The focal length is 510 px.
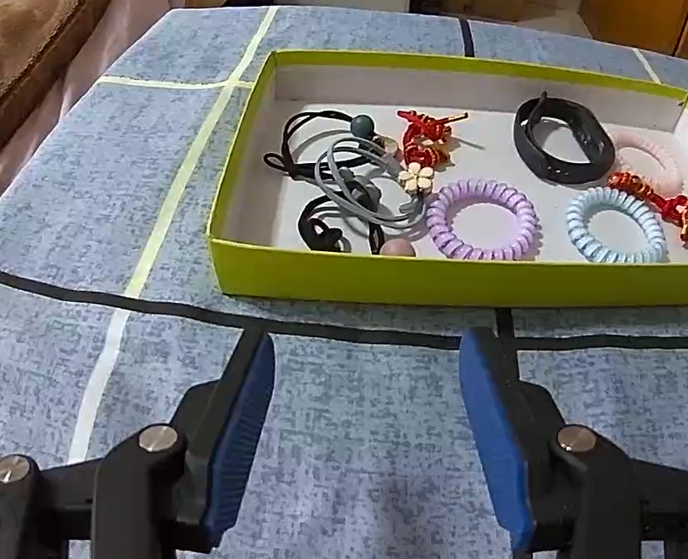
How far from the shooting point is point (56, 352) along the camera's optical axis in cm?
18.5

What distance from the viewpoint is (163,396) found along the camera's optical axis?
0.18 m

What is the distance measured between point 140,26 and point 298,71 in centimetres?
48.3

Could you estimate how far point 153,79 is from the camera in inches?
12.14

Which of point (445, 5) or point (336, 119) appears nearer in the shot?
point (336, 119)

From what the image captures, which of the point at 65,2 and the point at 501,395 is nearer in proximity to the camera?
the point at 501,395

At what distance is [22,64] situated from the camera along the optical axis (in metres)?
0.48

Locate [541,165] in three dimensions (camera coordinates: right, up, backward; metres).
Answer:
(0.102, 0.057, -0.246)

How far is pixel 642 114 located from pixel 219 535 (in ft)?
1.09

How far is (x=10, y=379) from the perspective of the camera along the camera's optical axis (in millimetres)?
174

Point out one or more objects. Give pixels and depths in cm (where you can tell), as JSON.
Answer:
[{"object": "blue coil band", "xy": [616, 225]}, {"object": "black wristband", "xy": [564, 140], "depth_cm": 27.5}, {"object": "shallow green box", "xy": [489, 283], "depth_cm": 19.1}, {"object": "pink coil band", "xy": [651, 160]}, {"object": "purple coil band", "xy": [482, 220]}]

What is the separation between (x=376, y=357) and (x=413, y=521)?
2.52 inches

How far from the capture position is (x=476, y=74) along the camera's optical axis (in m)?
0.28

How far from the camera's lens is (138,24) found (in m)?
0.61

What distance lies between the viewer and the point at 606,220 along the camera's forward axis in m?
0.23

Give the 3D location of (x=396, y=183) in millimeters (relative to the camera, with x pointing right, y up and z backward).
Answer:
(26, 47, -250)

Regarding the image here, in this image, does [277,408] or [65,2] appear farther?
[65,2]

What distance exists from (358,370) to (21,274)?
16.1 cm
